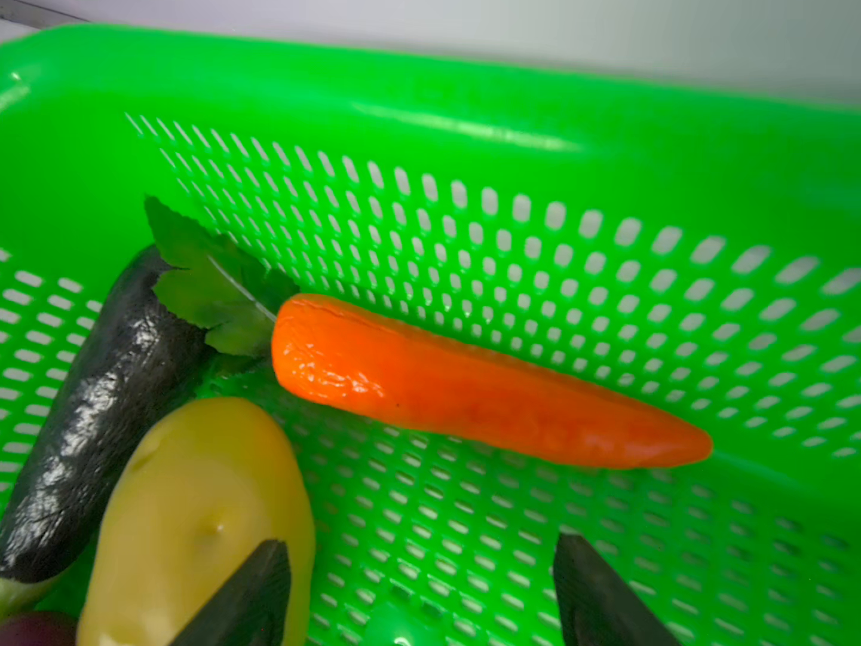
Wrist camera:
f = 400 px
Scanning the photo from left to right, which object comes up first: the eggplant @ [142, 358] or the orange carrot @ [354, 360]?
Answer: the eggplant
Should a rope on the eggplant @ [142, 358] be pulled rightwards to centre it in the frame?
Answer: yes
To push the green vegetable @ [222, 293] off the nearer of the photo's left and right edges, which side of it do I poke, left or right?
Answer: right
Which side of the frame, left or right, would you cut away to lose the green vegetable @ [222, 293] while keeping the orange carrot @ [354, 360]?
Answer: left
